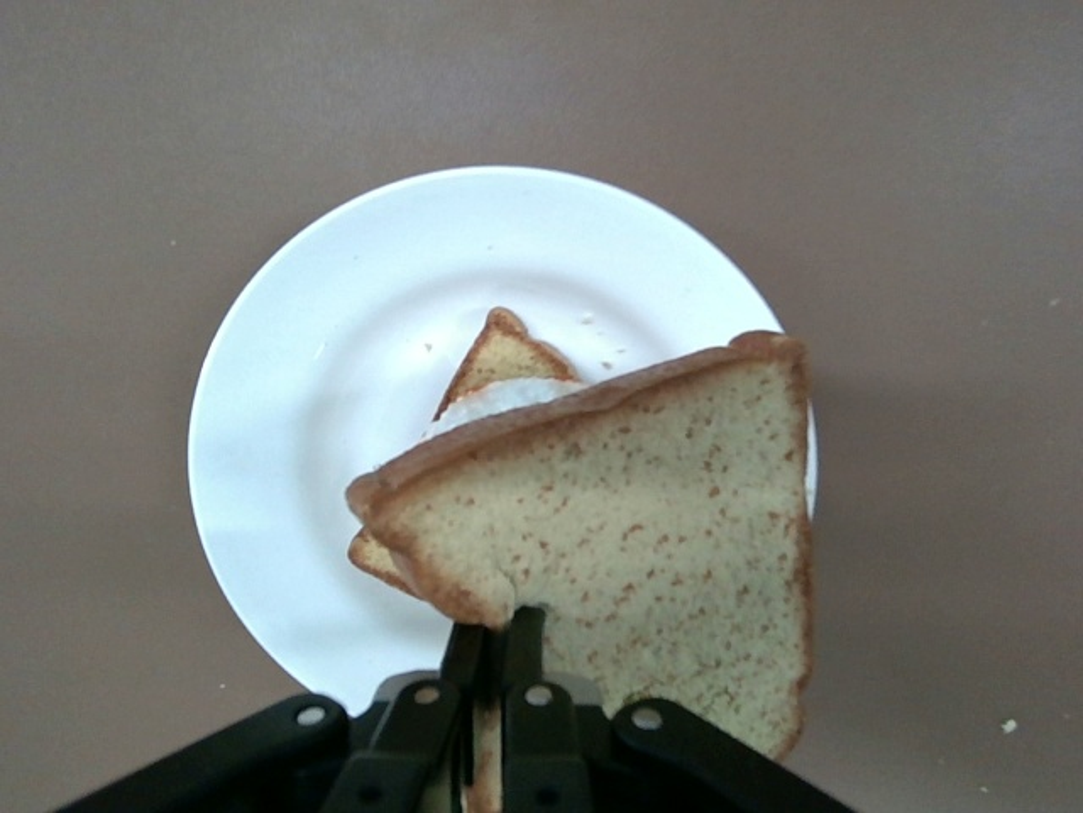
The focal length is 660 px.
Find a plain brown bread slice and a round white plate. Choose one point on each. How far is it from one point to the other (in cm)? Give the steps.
Plain brown bread slice: at (633, 503), depth ≈ 15.3 cm
Round white plate: at (335, 354), depth ≈ 24.0 cm
Difference in the image plane ≈ 10.6 cm
Depth difference = 24.0 - 15.3 = 8.7 cm
Distance = √(difference in the image plane² + depth difference²) = √(10.6² + 8.7²) = 13.7 cm
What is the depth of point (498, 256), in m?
0.226
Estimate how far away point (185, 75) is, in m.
0.232
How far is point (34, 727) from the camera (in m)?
0.303
